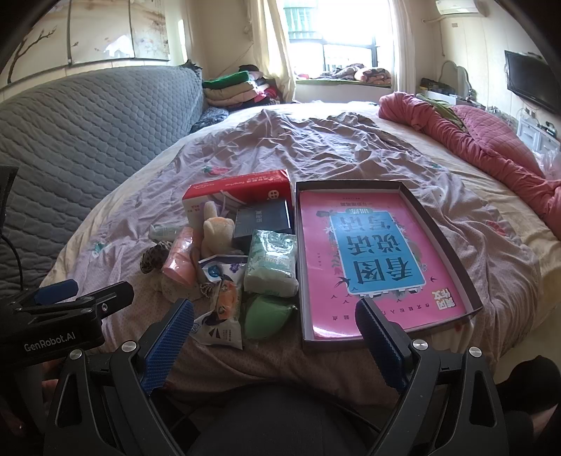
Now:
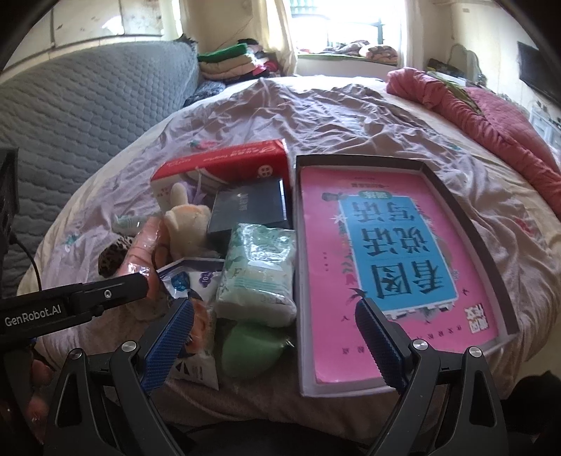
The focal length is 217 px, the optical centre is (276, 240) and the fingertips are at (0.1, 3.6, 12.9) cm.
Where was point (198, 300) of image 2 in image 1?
[230, 281]
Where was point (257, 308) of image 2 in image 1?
[273, 281]
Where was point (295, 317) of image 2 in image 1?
[297, 290]
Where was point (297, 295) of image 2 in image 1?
[299, 278]
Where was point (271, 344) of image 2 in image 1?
[282, 307]
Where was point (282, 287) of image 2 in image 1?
[289, 268]
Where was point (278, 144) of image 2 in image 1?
[282, 174]
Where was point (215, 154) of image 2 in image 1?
[234, 180]
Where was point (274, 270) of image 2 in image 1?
[283, 258]
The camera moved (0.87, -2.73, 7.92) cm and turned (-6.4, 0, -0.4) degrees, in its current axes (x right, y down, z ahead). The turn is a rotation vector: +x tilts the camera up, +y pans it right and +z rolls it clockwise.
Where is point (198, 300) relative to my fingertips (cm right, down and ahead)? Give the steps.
Same point in image 1: (230, 281)
Lens distortion: small
Corrected for the turn = (230, 281) rotated by (6.4, 0, 0.4) degrees = (230, 256)
Disparity in y = 256 - 300 = -44 px
Pixels from centre = 256 - 240 = 16 px
Depth = (focal length * move down - pixels from centre * move ahead) / disparity = (217 * (-2.73) - 16 * 7.92) / (-44) = (-592.41 - 126.72) / (-44) = -719.13 / (-44) = 16.3 cm
Right of the camera ~ -6.3 cm
Down from the camera ~ 4.8 cm
From the fingertips = (right, down, depth) - fingertips = (-6.3, 4.8, 16.3) - (0.1, 3.6, 12.9) = (-6.4, 1.2, 3.4) cm
Between the fingers? no
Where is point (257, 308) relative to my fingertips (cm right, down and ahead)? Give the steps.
Same point in image 1: (273, 281)
Lens distortion: small
Corrected for the turn = (273, 281) rotated by (6.4, 0, 0.4) degrees = (273, 256)
Disparity in y = 256 - 308 = -52 px
Pixels from centre = 256 - 240 = 16 px
Depth = (focal length * move down - pixels from centre * move ahead) / disparity = (217 * (-2.73) - 16 * 7.92) / (-52) = (-592.41 - 126.72) / (-52) = -719.13 / (-52) = 13.8 cm
Right of the camera ~ -1.3 cm
Down from the camera ~ 4.5 cm
From the fingertips = (right, down, depth) - fingertips = (-1.3, 4.5, 13.8) - (0.1, 3.6, 12.9) = (-1.4, 0.9, 0.9) cm
Between the fingers? maybe
